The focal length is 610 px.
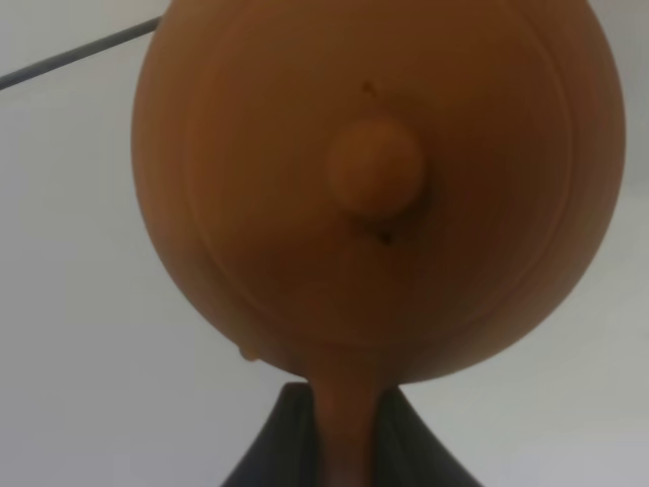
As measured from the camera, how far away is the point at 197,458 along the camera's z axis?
0.297 m

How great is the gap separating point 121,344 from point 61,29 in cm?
13.1

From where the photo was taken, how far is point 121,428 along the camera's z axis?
0.291 meters

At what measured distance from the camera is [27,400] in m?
0.288

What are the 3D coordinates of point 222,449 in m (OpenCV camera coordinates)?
(-0.048, 0.099, 0.296)

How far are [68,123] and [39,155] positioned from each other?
19 mm

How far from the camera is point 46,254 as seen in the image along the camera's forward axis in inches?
10.05

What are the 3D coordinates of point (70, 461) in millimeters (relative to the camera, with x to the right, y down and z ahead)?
(-121, 106, 300)

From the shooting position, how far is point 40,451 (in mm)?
299

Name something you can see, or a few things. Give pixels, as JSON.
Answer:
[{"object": "brown teapot", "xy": [375, 194]}]

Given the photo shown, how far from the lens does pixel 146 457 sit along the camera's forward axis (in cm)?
29.7

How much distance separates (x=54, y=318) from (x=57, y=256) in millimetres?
31

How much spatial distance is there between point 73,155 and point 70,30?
0.149ft

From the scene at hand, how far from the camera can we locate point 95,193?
0.797 ft

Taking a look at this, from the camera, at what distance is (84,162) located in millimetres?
237
